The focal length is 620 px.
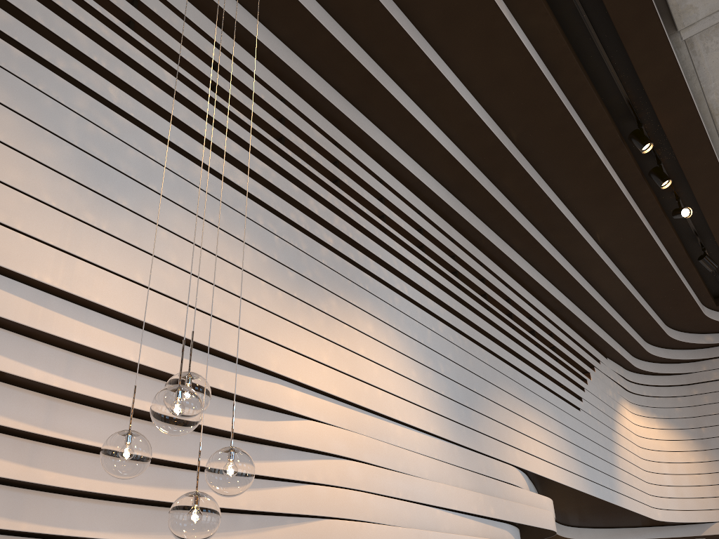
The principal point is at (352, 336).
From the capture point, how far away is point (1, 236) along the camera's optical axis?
7.90ft

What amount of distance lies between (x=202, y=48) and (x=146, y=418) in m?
2.35

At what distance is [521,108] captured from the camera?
555 cm

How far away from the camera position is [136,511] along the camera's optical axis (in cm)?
295

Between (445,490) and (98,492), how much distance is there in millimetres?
2505

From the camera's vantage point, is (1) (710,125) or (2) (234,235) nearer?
(2) (234,235)

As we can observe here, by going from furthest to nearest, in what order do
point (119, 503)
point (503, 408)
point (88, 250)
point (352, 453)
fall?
point (503, 408)
point (352, 453)
point (119, 503)
point (88, 250)

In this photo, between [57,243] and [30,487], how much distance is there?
104 centimetres

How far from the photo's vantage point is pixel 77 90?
9.51 feet

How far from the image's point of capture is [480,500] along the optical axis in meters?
4.78

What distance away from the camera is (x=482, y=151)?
5.78 m

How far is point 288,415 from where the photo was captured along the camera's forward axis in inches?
138

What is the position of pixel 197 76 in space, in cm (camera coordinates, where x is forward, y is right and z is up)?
(381, -95, 160)

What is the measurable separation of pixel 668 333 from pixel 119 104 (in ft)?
29.5

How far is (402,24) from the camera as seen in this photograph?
4.56m

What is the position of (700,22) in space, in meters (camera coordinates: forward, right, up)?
(5.06, 2.84, 2.57)

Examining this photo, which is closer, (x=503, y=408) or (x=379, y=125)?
(x=379, y=125)

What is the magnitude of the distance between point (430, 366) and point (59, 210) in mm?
3002

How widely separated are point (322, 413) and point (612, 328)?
260 inches

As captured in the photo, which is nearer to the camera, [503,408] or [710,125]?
[503,408]

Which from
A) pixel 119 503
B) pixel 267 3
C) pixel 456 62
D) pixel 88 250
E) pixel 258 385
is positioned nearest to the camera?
pixel 88 250

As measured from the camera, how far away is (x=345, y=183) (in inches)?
187

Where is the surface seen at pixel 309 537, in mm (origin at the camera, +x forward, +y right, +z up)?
(3406, -233, -1105)
